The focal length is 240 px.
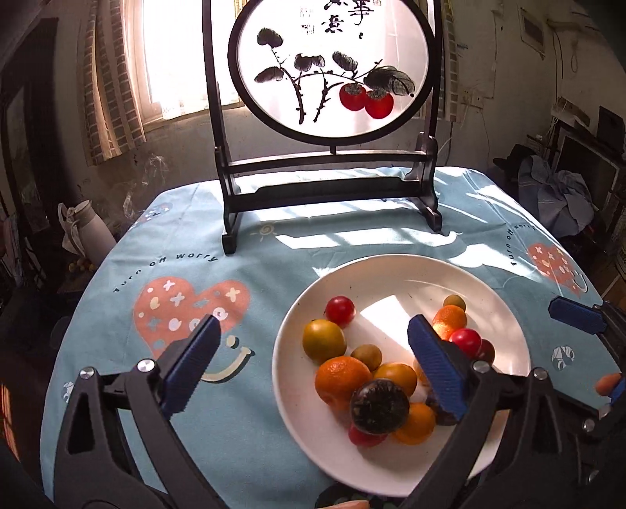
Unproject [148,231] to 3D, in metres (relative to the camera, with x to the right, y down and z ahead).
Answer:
(-0.316, -0.033, 0.384)

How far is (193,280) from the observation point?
11.37 inches

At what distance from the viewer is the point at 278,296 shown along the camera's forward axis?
10.74 inches

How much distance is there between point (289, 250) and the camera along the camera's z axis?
0.332 meters

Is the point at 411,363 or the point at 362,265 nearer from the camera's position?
the point at 411,363

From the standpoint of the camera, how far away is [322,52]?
25.2 cm

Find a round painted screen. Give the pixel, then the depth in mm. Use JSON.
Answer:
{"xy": [333, 66], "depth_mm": 265}

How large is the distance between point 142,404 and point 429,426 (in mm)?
184

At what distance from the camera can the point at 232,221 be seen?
1.180 feet

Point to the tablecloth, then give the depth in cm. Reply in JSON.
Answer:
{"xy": [235, 430], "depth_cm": 15.5}

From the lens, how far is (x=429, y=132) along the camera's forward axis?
333 millimetres

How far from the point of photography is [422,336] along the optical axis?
97mm

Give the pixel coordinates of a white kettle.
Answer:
(90,231)

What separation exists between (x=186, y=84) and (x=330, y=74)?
784 millimetres

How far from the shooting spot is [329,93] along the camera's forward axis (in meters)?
0.293

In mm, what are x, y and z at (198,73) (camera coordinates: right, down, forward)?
(-451, -685, 678)

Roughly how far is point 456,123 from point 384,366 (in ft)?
3.724

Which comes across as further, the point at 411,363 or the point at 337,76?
the point at 337,76

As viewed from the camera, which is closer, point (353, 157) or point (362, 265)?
point (362, 265)

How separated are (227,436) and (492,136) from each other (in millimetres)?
1453
